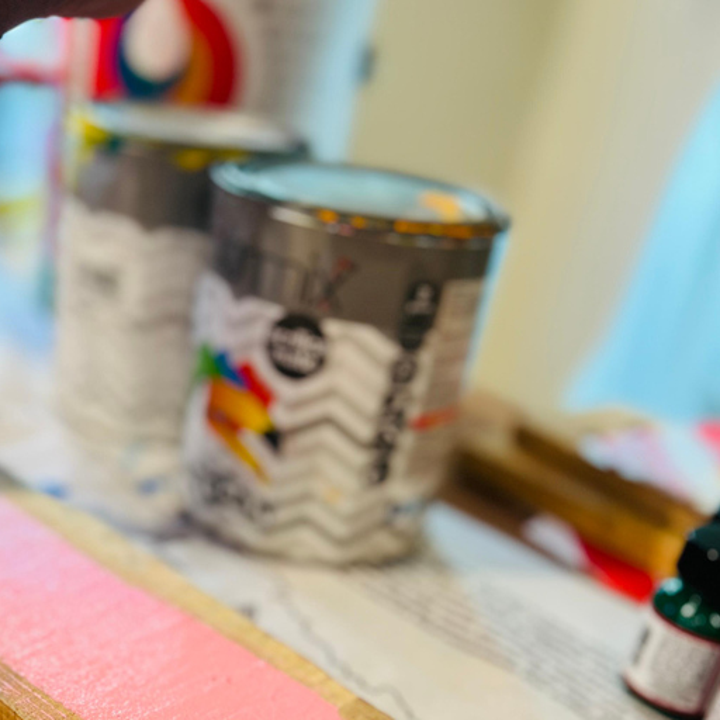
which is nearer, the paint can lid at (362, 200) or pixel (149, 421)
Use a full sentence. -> Comparing the paint can lid at (362, 200) with pixel (149, 421), the nearer to the camera is the paint can lid at (362, 200).
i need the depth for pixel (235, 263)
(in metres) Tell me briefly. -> The distance between the lens and pixel (235, 263) is 0.454 m.
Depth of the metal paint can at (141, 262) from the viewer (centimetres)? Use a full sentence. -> The metal paint can at (141, 262) has a depth from the camera of 50.1 cm.
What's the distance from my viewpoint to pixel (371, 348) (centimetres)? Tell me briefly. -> Pixel (371, 348) lies at roughly 43.8 cm from the camera.
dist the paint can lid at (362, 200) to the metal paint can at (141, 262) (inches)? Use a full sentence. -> The metal paint can at (141, 262) lies at a distance from the paint can lid at (362, 200) of about 3.8 in.
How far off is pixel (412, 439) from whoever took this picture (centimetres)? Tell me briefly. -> The camera is separated from pixel (412, 439) by 45.7 cm.
